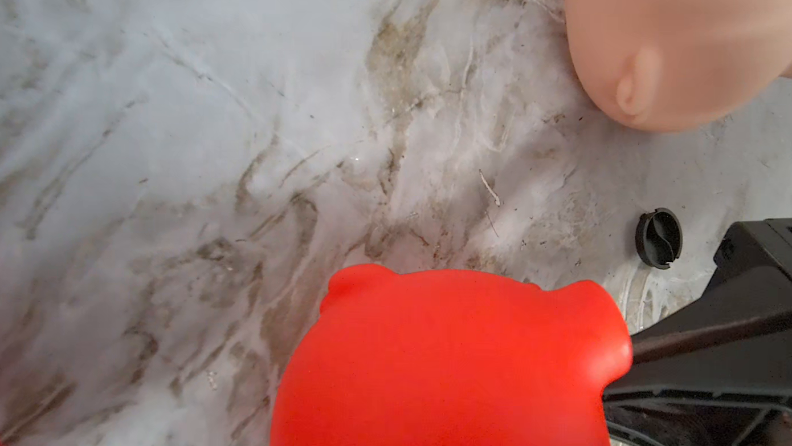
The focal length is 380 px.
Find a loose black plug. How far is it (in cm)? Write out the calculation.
Position in the image: (658, 235)
Opposite edges: (658, 208), (658, 268)
Size in the image = 268 - 208 = 60 px
Physical size ≈ 3.5 cm
Depth = focal length × physical size / size in the image = 380 × 3.5 / 60 = 22.2 cm
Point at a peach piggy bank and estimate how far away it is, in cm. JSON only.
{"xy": [697, 23], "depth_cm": 14.7}
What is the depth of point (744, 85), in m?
0.163
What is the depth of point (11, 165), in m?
0.122
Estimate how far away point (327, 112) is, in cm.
16.2
